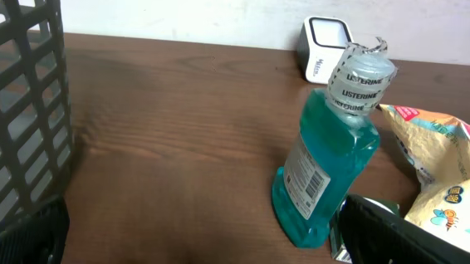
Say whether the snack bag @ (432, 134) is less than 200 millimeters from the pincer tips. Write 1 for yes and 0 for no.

0

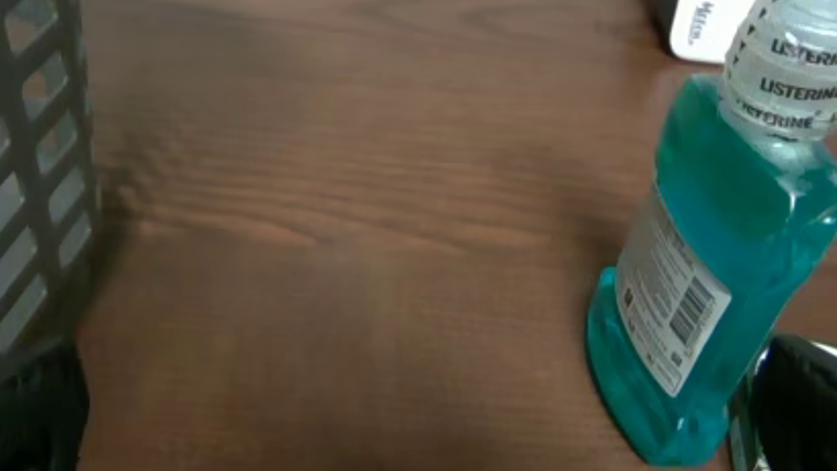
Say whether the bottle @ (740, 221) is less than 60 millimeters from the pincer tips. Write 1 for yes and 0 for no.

0

